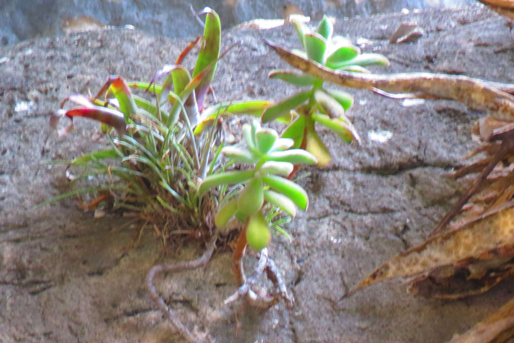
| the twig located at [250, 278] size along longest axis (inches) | 1.7 |
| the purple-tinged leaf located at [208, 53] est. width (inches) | 0.5 |
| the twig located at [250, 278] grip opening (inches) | 0.2 |
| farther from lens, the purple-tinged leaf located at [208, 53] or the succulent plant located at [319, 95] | purple-tinged leaf |
